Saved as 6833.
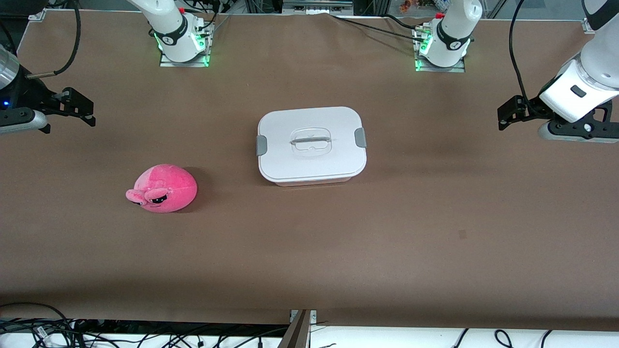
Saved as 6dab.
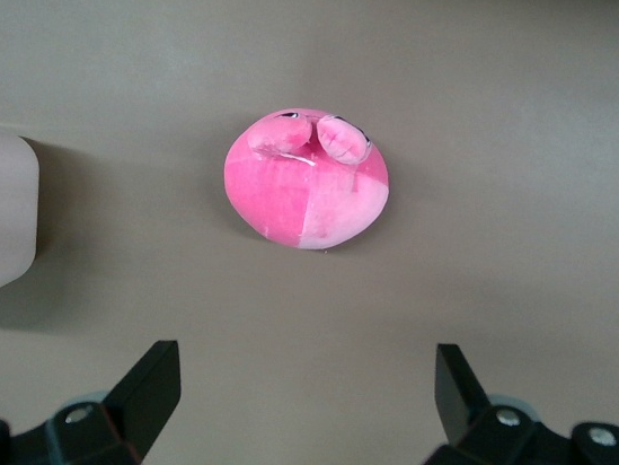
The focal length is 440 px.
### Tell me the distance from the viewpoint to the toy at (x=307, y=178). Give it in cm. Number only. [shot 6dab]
44.5

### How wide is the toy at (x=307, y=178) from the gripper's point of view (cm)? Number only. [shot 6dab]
16.4

